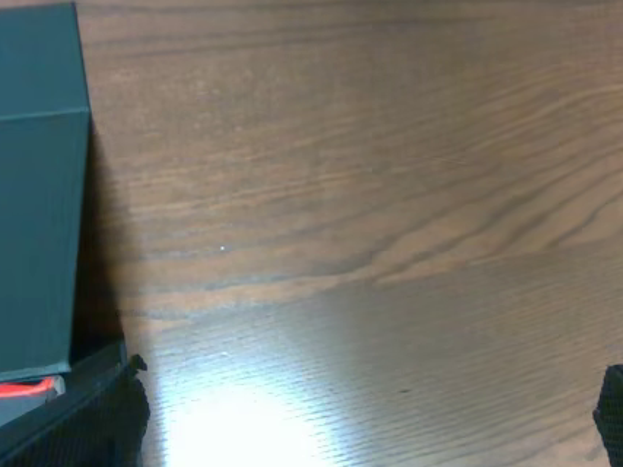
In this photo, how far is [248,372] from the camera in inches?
14.38

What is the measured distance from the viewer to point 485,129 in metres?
0.365

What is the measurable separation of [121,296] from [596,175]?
15.14 inches

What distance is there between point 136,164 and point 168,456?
0.713 feet

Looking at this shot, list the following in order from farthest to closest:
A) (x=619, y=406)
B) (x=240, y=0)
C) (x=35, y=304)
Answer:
1. (x=240, y=0)
2. (x=35, y=304)
3. (x=619, y=406)

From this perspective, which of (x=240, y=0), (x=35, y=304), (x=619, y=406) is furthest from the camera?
(x=240, y=0)

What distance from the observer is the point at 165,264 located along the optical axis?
364 millimetres

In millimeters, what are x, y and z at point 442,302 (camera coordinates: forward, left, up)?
(366, -104, -55)

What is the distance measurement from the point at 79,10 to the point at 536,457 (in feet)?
1.615

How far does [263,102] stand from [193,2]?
8.9cm

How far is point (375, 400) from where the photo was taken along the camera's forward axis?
0.367m

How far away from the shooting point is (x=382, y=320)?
366 millimetres

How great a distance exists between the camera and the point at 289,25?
0.362 meters

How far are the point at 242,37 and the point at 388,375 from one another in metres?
0.282

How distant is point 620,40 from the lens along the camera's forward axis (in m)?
0.365

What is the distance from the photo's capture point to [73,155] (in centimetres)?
34.4

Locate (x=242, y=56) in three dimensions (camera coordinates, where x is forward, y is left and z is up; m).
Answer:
(0.362, 0.050, 0.133)

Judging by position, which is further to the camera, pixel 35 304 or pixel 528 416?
pixel 528 416

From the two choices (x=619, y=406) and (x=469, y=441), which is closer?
(x=619, y=406)

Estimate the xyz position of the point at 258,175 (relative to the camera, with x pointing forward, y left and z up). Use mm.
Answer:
(363, 38, 43)

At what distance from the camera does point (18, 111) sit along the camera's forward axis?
1.185 feet

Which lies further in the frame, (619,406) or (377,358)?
(377,358)

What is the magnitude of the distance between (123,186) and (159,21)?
0.407ft
